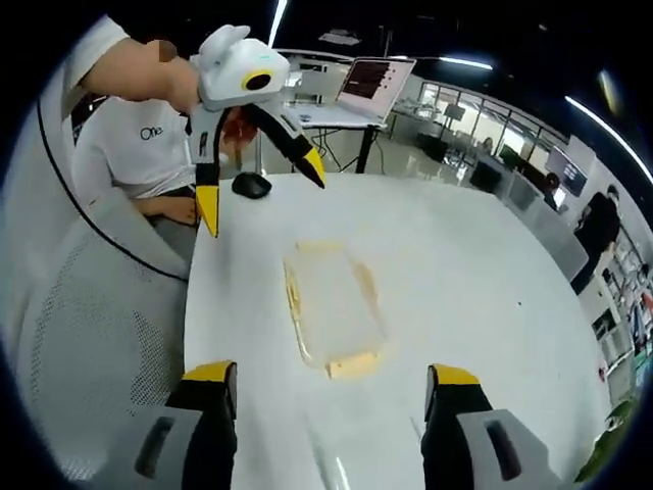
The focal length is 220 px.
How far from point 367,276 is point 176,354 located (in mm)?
283

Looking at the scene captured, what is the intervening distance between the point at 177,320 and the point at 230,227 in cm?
18.4

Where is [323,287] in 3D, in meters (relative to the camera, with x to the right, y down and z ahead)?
(-0.005, 0.035, 0.288)

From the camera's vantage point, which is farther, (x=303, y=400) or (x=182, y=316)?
(x=182, y=316)

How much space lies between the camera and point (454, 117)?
10.567 ft

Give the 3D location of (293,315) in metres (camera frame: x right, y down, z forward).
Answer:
(-0.041, 0.066, 0.250)

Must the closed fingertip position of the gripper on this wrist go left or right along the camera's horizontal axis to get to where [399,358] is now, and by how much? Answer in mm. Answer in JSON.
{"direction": "right", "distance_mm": 75}

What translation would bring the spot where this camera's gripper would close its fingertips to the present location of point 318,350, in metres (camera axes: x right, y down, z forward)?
(-0.021, 0.044, 0.098)

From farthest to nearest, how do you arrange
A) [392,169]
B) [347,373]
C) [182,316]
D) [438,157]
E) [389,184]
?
[438,157], [392,169], [389,184], [182,316], [347,373]

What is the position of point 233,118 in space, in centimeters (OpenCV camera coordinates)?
(-11.3, -17.0, 19.8)

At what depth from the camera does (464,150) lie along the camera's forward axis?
3.77 meters

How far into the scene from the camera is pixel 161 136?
0.41 metres

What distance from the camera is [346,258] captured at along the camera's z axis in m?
0.33

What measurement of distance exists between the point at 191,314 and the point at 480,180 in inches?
180.08

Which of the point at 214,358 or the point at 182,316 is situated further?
the point at 182,316

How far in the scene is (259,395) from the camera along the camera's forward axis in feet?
0.59

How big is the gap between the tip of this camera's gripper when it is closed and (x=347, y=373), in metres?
0.11

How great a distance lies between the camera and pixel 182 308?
9.42 inches

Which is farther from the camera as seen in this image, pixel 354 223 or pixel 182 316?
pixel 354 223

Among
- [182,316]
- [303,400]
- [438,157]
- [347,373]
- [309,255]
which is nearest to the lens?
[303,400]

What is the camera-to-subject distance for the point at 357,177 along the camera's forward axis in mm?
559

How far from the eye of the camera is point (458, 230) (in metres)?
0.46

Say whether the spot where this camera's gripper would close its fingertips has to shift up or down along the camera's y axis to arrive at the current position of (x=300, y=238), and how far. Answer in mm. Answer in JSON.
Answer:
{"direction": "up", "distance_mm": 93}

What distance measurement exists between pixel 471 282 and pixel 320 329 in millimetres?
300

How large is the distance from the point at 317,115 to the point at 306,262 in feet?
1.48

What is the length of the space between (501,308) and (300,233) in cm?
40.5

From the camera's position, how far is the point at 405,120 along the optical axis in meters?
3.79
